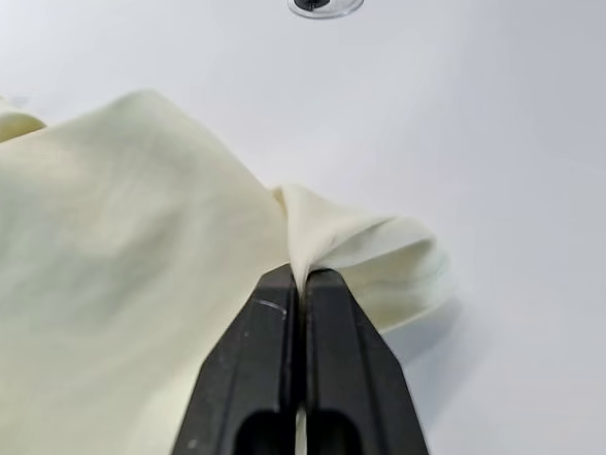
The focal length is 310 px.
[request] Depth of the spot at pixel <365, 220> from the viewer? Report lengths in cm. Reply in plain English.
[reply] Relative to the camera, the spot at pixel <365, 220> sits at a depth of 10.2 centimeters.
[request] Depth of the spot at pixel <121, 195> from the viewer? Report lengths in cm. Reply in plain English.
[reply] Relative to the camera, the spot at pixel <121, 195> sits at a depth of 13.1 centimeters.
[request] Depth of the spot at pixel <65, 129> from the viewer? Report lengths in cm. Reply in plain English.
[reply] Relative to the camera, the spot at pixel <65, 129> sits at a depth of 14.3 centimeters.
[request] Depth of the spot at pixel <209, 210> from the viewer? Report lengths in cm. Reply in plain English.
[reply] Relative to the camera, the spot at pixel <209, 210> sits at a depth of 12.2 centimeters.
